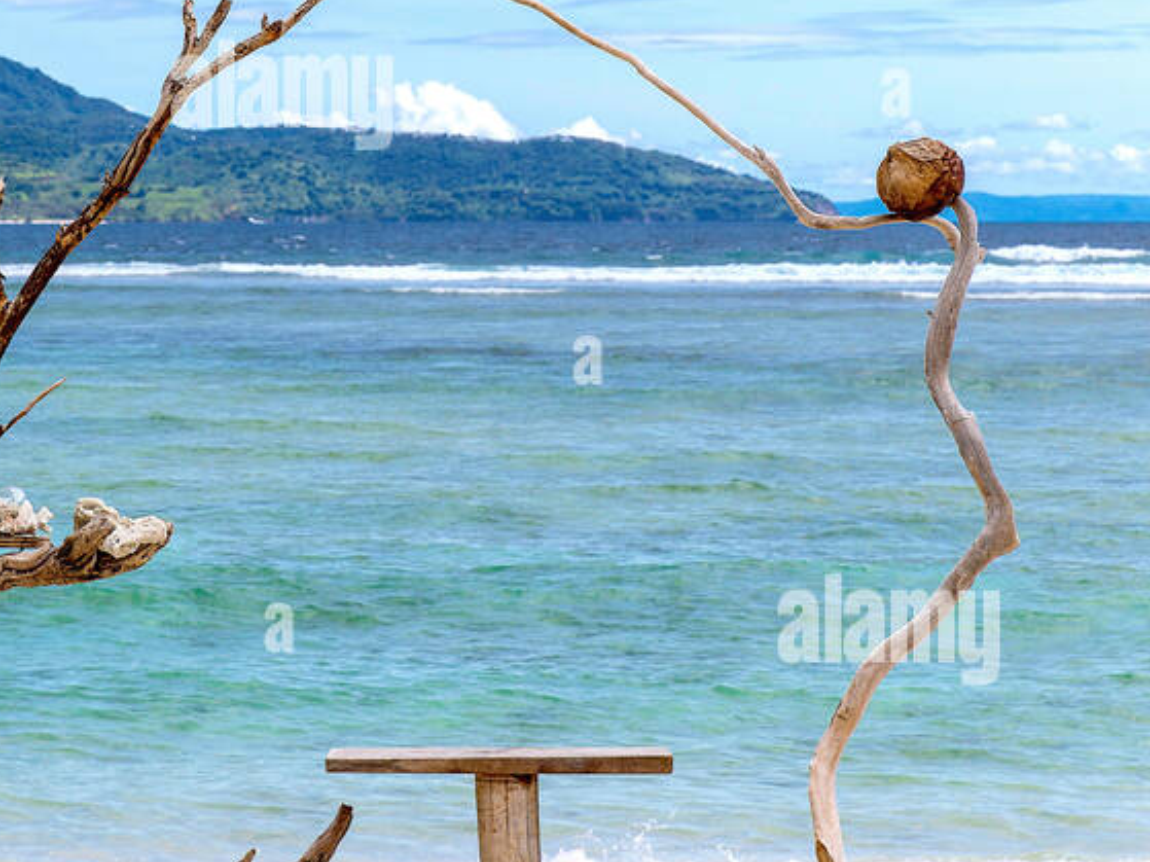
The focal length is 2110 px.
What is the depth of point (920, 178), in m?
6.758
